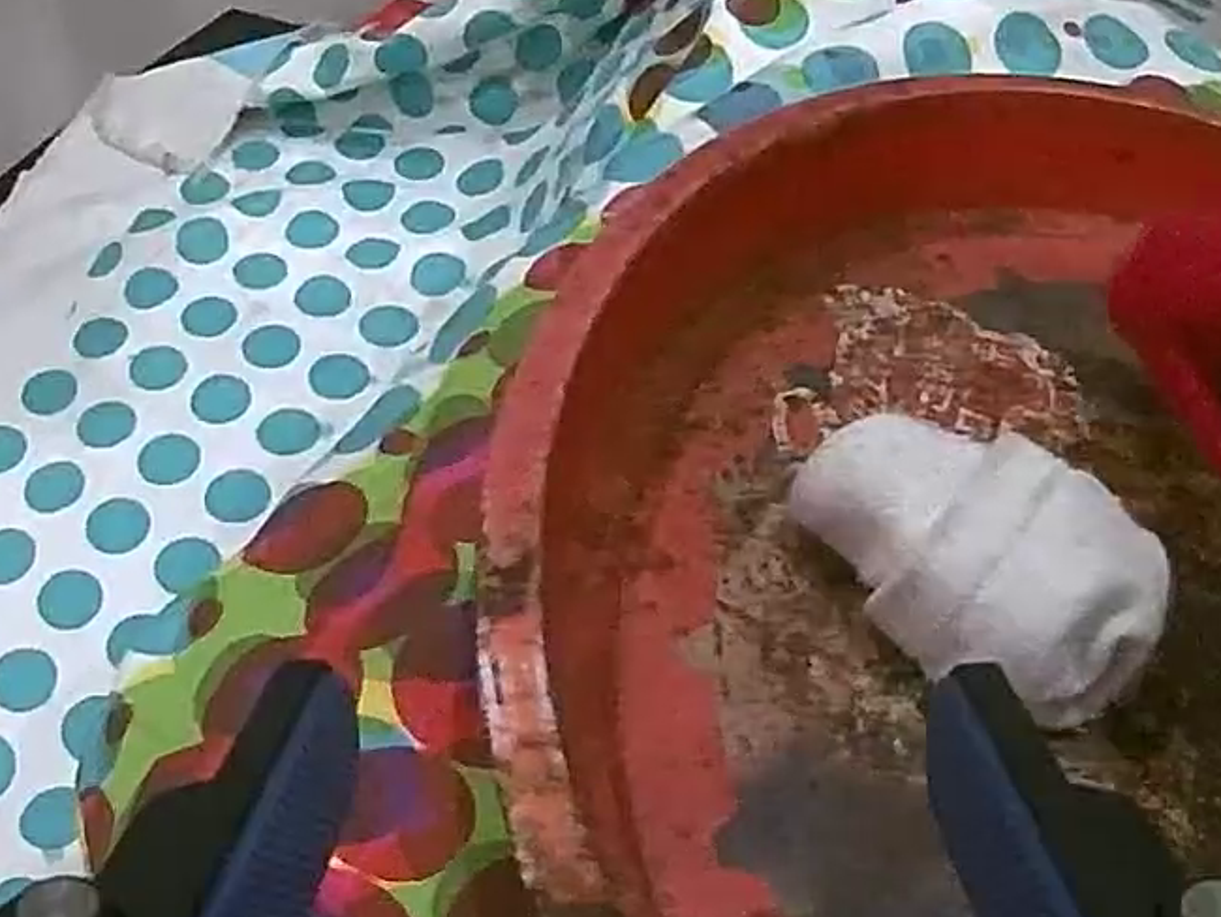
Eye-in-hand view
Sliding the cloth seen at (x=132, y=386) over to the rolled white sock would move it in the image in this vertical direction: down.
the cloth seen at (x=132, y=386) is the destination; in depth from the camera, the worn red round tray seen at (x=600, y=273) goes farther
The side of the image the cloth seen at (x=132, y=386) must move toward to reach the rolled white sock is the right.
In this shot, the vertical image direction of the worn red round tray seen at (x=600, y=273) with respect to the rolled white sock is up.
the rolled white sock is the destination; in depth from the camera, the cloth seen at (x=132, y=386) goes closer
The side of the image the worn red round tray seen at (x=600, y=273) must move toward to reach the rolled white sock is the right.
